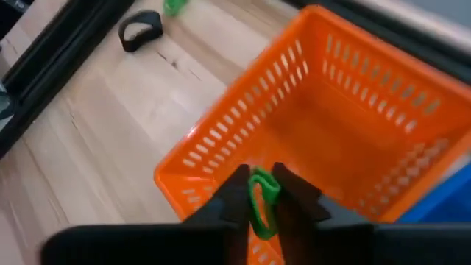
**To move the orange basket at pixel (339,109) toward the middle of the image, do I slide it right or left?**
left

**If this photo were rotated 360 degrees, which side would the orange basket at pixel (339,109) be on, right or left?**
right

